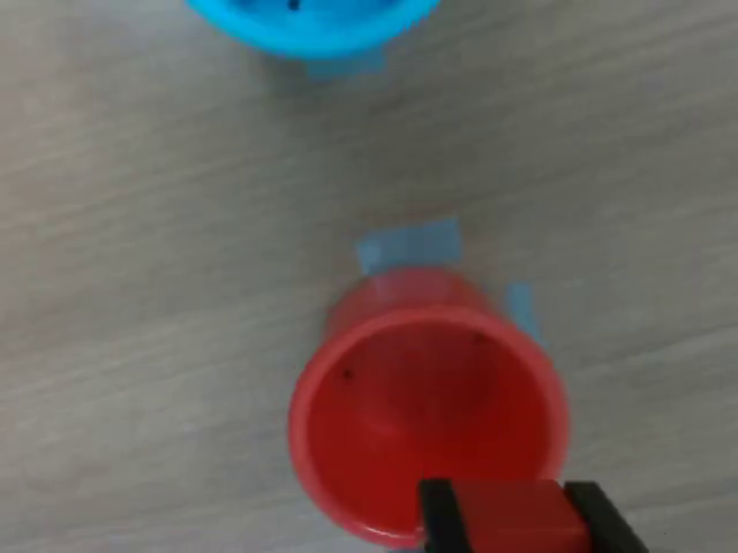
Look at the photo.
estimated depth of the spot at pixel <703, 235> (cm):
29.5
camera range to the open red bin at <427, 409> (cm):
31.1
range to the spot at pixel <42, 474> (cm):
32.7
